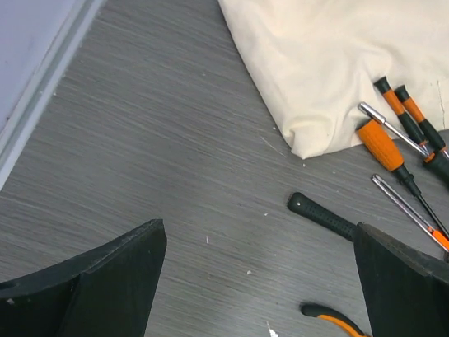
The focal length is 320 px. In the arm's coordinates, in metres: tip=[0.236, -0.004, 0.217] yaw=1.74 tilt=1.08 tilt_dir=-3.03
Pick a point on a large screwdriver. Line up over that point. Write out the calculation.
Large screwdriver: pixel (383, 148)
Going straight down, the gripper lands at: (236, 243)
Offset right in the image ≈ 0.163 m
Offset up in the image ≈ 0.108 m
Image right, in the arm's axes = (cos(yaw), sin(yaw)) = (cos(1.74), sin(1.74)) = (-0.168, 0.986)
Image up, in the arm's axes = (-sin(yaw), cos(yaw)) = (-0.986, -0.168)
Move = offset right × image right + offset up × image up = 0.163 × (-0.168, 0.986) + 0.108 × (-0.986, -0.168) = (-0.134, 0.143) m
New position = tip + move = (0.236, -0.004) + (-0.134, 0.143) = (0.102, 0.139) m
Distance to move = √((-0.134)² + 0.143²) = 0.196 m
Lined up already (within 0.02 m)? 0.196 ≥ 0.02, so no
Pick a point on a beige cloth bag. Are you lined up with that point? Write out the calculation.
Beige cloth bag: pixel (314, 49)
Going straight down, the gripper lands at: (236, 243)
Offset right in the image ≈ 0.081 m
Offset up in the image ≈ 0.221 m
Image right, in the arm's axes = (cos(yaw), sin(yaw)) = (cos(1.74), sin(1.74)) = (-0.168, 0.986)
Image up, in the arm's axes = (-sin(yaw), cos(yaw)) = (-0.986, -0.168)
Move = offset right × image right + offset up × image up = 0.081 × (-0.168, 0.986) + 0.221 × (-0.986, -0.168) = (-0.232, 0.043) m
New position = tip + move = (0.236, -0.004) + (-0.232, 0.043) = (0.004, 0.039) m
Distance to move = √((-0.232)² + 0.043²) = 0.236 m
Lined up (within 0.02 m)? 0.236 ≥ 0.02, so no
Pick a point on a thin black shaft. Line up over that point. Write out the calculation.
Thin black shaft: pixel (420, 198)
Going straight down, the gripper lands at: (236, 243)
Offset right in the image ≈ 0.212 m
Offset up in the image ≈ 0.055 m
Image right, in the arm's axes = (cos(yaw), sin(yaw)) = (cos(1.74), sin(1.74)) = (-0.168, 0.986)
Image up, in the arm's axes = (-sin(yaw), cos(yaw)) = (-0.986, -0.168)
Move = offset right × image right + offset up × image up = 0.212 × (-0.168, 0.986) + 0.055 × (-0.986, -0.168) = (-0.090, 0.200) m
New position = tip + move = (0.236, -0.004) + (-0.090, 0.200) = (0.146, 0.196) m
Distance to move = √((-0.090)² + 0.200²) = 0.219 m
Lined up already (within 0.02 m)? 0.219 ≥ 0.02, so no
